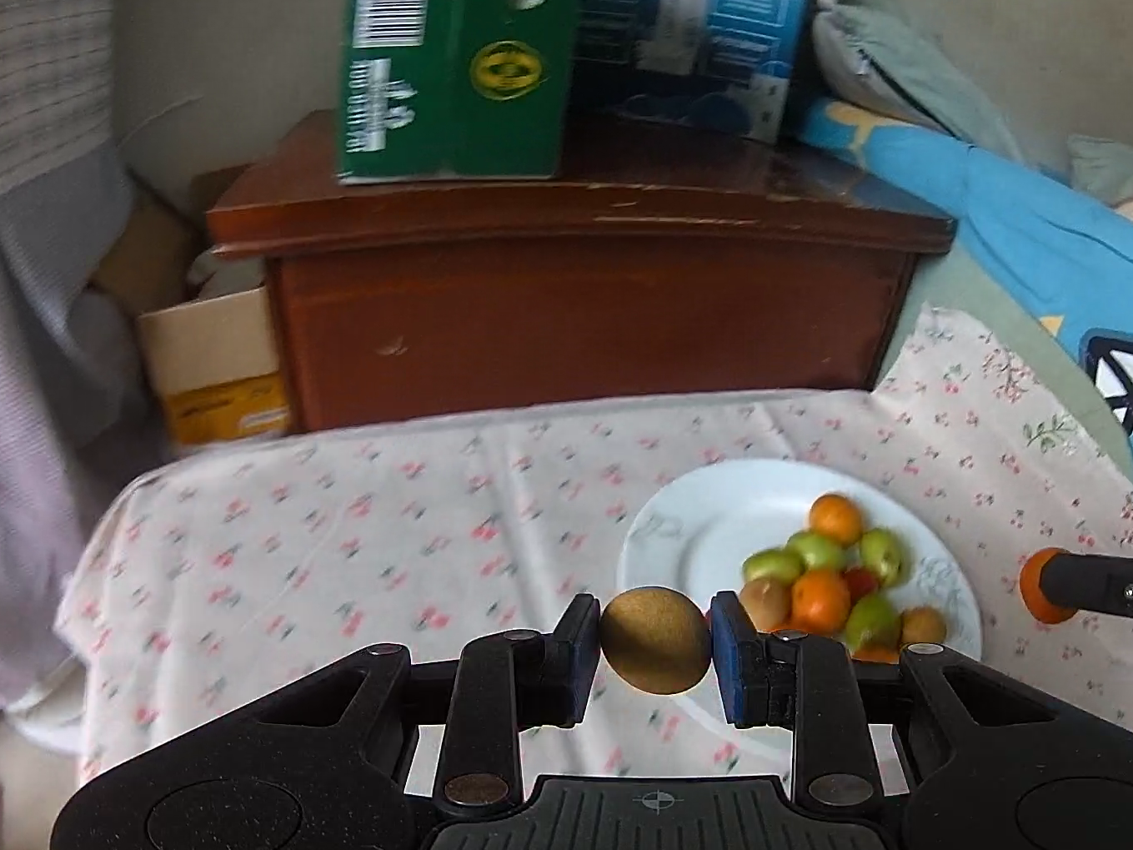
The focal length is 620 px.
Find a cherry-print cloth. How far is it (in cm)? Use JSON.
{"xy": [244, 568], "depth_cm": 28.0}
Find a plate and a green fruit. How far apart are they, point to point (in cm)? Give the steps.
Plate: pixel (689, 542), depth ≈ 34.4 cm
Green fruit: pixel (819, 553), depth ≈ 32.6 cm
Gap across the image ≈ 7.0 cm
Depth gap = 34.4 - 32.6 = 1.8 cm
Straight-line distance = √(gap across the image² + depth gap²) = √(7.0² + 1.8²) = 7.2 cm
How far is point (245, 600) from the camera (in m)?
0.266
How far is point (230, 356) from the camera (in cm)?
40.1
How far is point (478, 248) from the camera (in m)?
0.317
